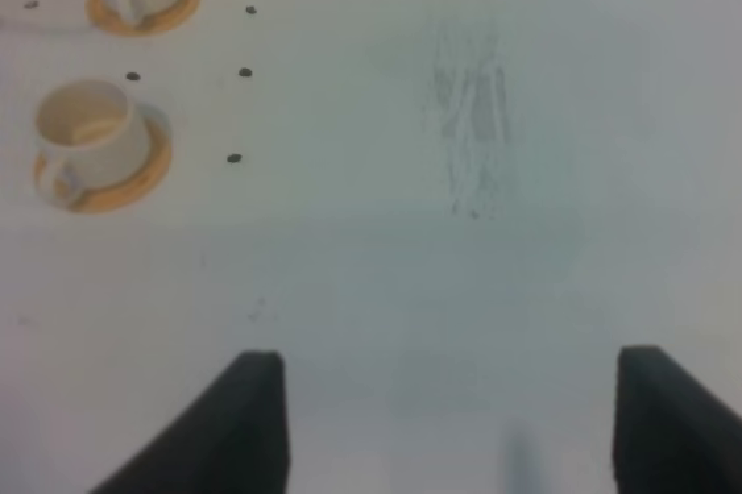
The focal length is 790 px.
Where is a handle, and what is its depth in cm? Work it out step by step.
Position in the image: (57, 171)
Edges: (45, 168), (76, 199)
Size in the image = sqrt((76 - 45)^2 + (199 - 168)^2) = 44 px
Actual size: about 2.3 cm
Distance = focal length * actual size / size in the image = 790 * 2.3 / 44 = 41.3 cm
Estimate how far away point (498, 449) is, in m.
0.352
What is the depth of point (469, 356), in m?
0.381
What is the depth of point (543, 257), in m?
0.417
